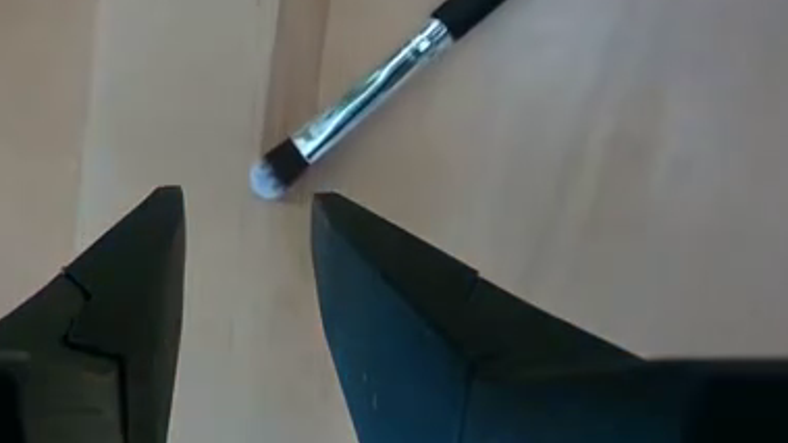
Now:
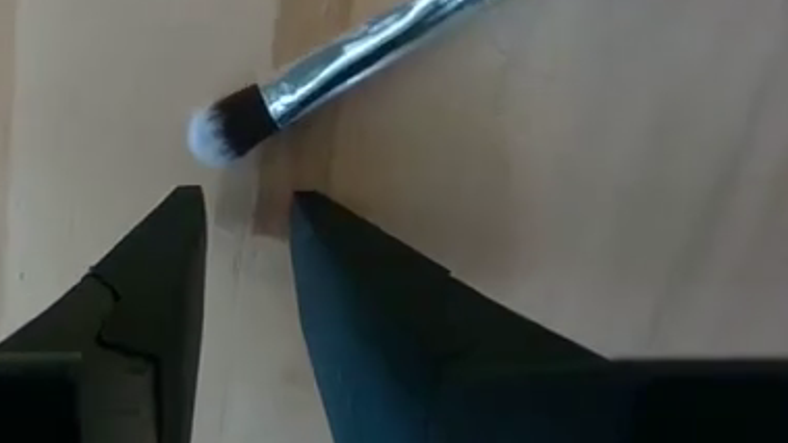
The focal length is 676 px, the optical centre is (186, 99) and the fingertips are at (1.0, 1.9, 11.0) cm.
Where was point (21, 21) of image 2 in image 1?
[97, 57]
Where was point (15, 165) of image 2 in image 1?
[86, 167]
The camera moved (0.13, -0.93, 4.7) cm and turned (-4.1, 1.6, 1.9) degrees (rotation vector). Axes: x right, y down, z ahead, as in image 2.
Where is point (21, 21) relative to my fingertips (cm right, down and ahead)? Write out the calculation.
Match in image 1: (97, 57)
Lens distortion: small
Corrected for the turn = (97, 57) rotated by (4.1, -1.6, -1.9) degrees = (75, 11)
Parallax in x = 75 − 21 = 54 px
Pixels from centre = 75 − 186 = -111 px
Depth = (focal length × move right − pixels from centre × move ahead) / parallax = (676 × 0.13 − (-111) × 4.7) / 54 = (87.88 − (-521.7)) / 54 = 609.58 / 54 = 11.3 cm
Right of the camera = (x − centre x) × depth / focal length = (21 − 186) × 11.3 / 676 = -2.8 cm
Down from the camera = (y − centre y) × depth / focal length = (21 − 99) × 11.3 / 676 = -1.3 cm
From the fingertips = (right, down, depth) − fingertips = (-2.8, -1.3, 11.3) − (1.0, 1.9, 11.0) = (-3.8, -3.2, 0.3) cm
Is that point where the fingertips would close? no
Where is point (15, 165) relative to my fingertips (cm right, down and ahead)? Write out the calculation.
Match in image 1: (86, 167)
Lens distortion: small
Corrected for the turn = (86, 167) rotated by (4.1, -1.6, -1.9) degrees = (69, 122)
Parallax in x = 69 − 15 = 54 px
Pixels from centre = 69 − 186 = -117 px
Depth = (focal length × move right − pixels from centre × move ahead) / parallax = (676 × 0.13 − (-117) × 4.7) / 54 = (87.88 − (-549.9)) / 54 = 637.78 / 54 = 11.8 cm
Right of the camera = (x − centre x) × depth / focal length = (15 − 186) × 11.8 / 676 = -3.0 cm
Down from the camera = (y − centre y) × depth / focal length = (165 − 99) × 11.8 / 676 = 1.2 cm
From the fingertips = (right, down, depth) − fingertips = (-3.0, 1.2, 11.8) − (1.0, 1.9, 11.0) = (-4.0, -0.7, 0.8) cm
Is that point where the fingertips would close? maybe
